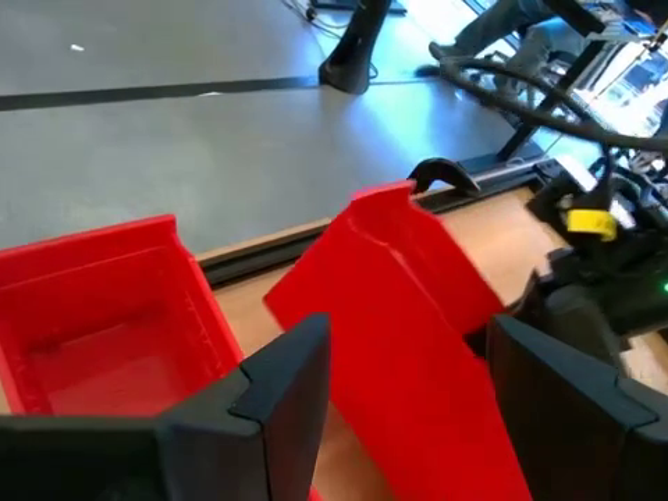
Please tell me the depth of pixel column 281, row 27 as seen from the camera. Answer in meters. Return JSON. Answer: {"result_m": 2.282}
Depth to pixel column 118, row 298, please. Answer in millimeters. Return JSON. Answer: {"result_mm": 307}
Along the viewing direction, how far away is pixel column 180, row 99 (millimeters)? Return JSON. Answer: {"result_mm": 1709}
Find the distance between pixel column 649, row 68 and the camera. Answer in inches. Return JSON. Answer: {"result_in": 105.0}
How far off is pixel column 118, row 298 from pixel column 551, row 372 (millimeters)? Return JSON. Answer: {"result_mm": 296}
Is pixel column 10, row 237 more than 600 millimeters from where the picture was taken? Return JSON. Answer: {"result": true}
